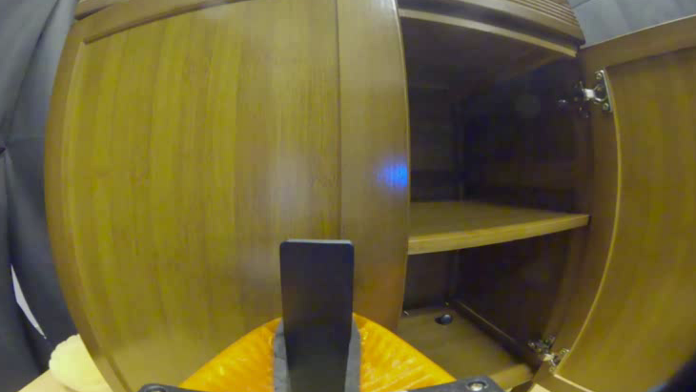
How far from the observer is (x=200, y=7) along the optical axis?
0.157 meters

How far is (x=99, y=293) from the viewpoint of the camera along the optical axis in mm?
179

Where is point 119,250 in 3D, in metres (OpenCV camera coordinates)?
(-0.164, 0.051, 0.175)

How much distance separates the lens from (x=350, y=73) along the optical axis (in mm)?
164

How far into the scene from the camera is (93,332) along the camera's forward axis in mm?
184

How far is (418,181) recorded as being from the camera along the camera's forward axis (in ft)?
2.020

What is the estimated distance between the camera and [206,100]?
166mm

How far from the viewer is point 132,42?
160 millimetres

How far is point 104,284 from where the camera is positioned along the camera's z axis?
178 mm

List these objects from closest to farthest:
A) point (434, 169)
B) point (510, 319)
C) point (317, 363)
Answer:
point (317, 363)
point (510, 319)
point (434, 169)

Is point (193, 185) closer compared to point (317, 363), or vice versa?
point (317, 363)

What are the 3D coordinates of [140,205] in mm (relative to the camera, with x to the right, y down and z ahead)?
(-138, 11, 172)

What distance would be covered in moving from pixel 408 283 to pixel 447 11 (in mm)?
567

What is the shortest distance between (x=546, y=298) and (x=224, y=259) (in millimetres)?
433

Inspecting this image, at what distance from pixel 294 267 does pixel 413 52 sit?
0.340 meters

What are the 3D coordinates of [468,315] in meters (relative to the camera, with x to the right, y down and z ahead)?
(0.255, 0.283, 0.559)

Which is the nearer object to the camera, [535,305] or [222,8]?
[222,8]

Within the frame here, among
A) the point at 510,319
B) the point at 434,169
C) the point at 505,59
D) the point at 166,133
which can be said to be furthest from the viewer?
the point at 434,169

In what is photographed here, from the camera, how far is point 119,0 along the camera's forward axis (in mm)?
169

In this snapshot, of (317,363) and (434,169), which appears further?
(434,169)

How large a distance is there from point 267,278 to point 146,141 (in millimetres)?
130

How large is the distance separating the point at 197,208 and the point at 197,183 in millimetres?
18

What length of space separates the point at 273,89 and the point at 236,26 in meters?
0.060
